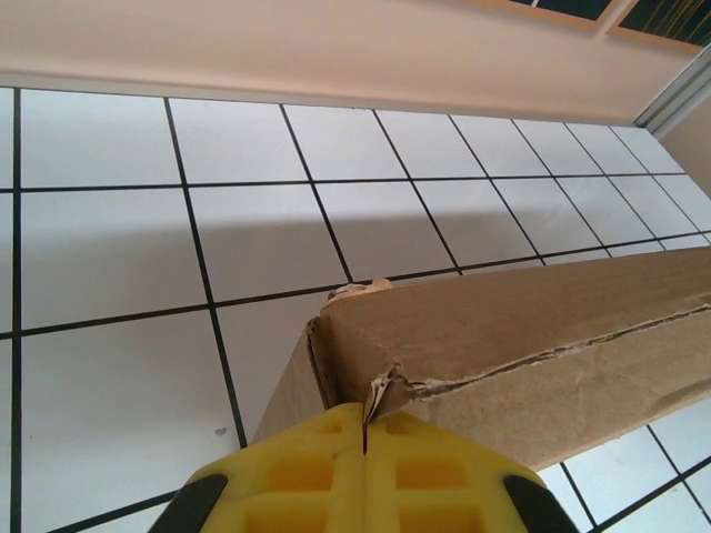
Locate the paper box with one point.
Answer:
[522,333]

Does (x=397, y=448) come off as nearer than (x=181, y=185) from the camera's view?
Yes

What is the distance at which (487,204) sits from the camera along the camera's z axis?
16.83 inches

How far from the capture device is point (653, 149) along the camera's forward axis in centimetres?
64.3

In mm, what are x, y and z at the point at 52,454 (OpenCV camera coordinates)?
(-142, 88, 205)

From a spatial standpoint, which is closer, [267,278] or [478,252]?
[267,278]

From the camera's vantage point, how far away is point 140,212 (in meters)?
0.293

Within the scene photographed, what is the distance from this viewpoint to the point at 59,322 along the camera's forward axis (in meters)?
0.238

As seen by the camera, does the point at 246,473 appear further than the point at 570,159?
No

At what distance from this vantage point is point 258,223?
0.322 m

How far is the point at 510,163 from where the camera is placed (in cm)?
48.4

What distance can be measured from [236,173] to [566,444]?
28.9 cm

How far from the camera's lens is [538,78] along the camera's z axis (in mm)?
554

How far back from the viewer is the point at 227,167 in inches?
13.45

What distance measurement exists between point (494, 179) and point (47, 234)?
39.2 centimetres

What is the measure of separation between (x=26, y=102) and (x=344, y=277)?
260 mm

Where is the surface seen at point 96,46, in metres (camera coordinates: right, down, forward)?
(-0.204, -0.177, 0.344)
